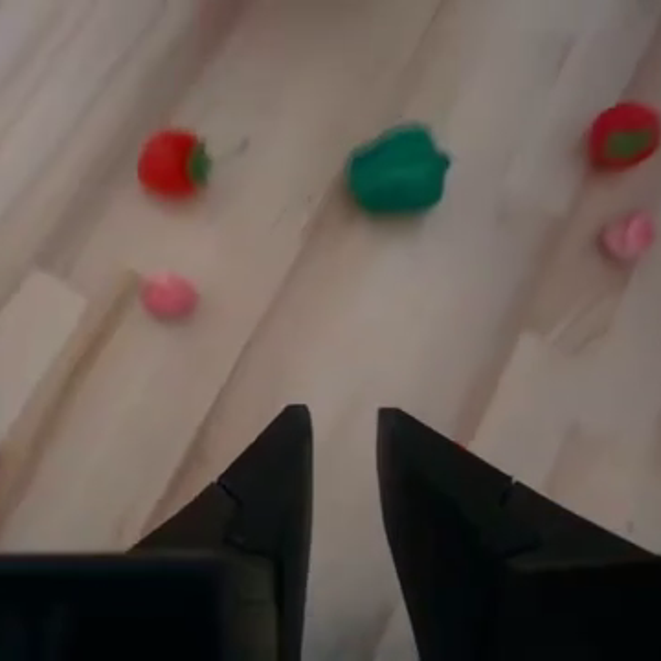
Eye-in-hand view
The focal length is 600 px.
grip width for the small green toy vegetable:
6 centimeters
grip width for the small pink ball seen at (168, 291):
3 centimeters
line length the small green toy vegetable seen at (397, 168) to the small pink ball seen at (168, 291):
15 centimeters
